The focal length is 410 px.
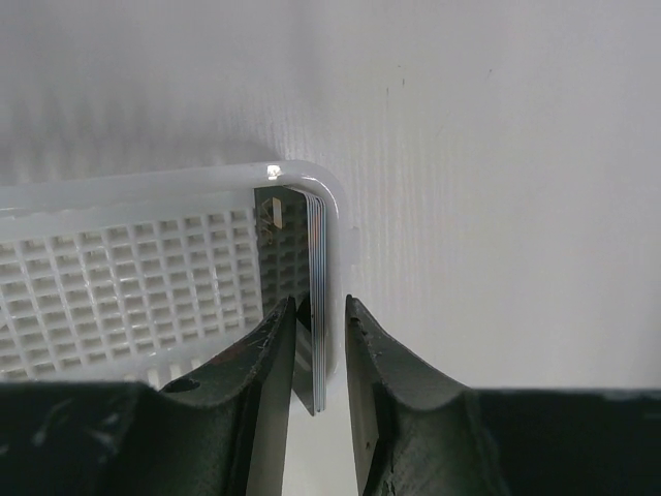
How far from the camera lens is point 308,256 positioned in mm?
181

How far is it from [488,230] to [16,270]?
230 mm

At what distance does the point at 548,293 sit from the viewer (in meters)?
0.28

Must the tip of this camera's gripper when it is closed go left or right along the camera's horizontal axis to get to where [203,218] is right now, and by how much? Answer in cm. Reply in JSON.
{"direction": "left", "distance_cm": 4.9}

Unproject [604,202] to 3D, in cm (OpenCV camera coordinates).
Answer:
(18.7, -3.4, 27.2)

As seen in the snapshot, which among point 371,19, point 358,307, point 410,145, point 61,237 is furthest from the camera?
point 410,145

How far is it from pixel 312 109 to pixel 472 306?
0.16 m

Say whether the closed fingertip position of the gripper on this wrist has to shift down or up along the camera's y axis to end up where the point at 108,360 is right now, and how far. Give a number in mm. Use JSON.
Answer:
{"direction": "down", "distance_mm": 27}

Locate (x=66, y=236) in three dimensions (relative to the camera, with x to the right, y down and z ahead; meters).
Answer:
(-0.102, -0.006, 0.154)

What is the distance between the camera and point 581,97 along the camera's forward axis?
23.5cm

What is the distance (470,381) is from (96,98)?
0.869 feet

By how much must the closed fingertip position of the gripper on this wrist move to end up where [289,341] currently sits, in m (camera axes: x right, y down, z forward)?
(-0.009, 0.007, -0.026)

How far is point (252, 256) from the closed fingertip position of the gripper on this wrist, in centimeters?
4.8

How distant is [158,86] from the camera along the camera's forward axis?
0.496 feet

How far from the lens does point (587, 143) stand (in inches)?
9.77

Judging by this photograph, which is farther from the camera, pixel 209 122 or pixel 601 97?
pixel 601 97

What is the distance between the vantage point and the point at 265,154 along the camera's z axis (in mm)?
174

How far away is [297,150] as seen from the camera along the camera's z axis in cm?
17.9

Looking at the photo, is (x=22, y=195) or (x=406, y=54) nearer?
(x=22, y=195)

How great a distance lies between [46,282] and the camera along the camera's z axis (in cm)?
15.6

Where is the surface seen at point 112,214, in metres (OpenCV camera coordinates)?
(-0.086, -0.015, 0.158)

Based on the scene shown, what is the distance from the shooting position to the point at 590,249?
28.2 cm

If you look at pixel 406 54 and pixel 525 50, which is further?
pixel 525 50

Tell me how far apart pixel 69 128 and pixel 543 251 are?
26.6 centimetres

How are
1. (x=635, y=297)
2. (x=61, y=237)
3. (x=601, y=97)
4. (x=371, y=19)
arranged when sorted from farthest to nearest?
1. (x=635, y=297)
2. (x=601, y=97)
3. (x=371, y=19)
4. (x=61, y=237)

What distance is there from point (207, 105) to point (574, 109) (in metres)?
0.21

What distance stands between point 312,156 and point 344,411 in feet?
0.49
